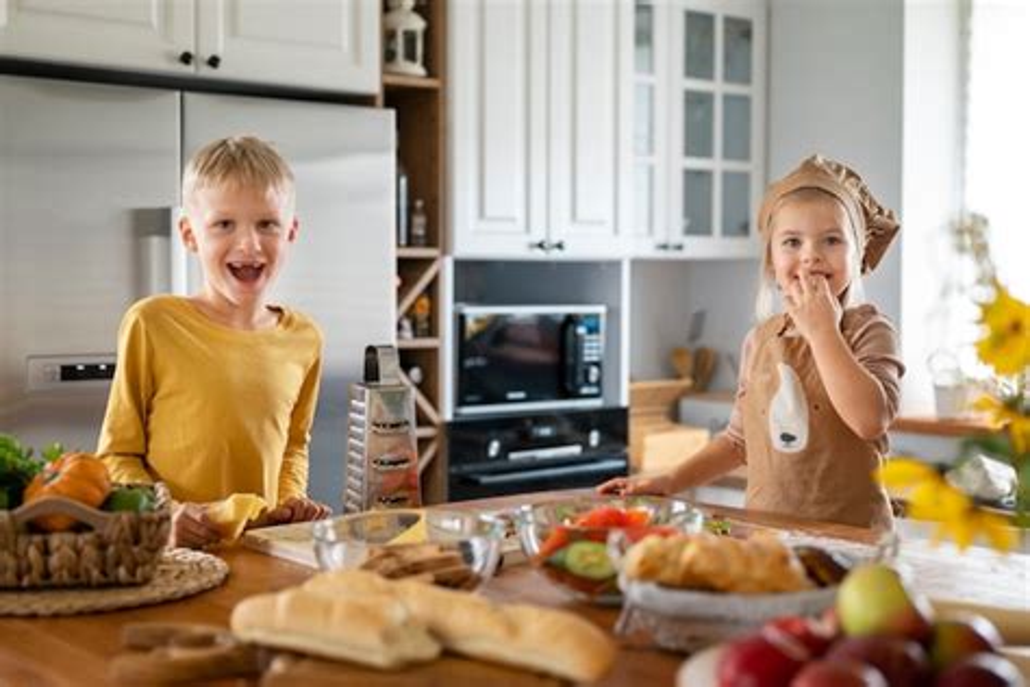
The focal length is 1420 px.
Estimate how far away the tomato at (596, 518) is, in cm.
145.6
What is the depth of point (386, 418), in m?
1.809
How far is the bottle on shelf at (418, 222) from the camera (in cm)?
387.3
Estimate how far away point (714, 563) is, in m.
1.122
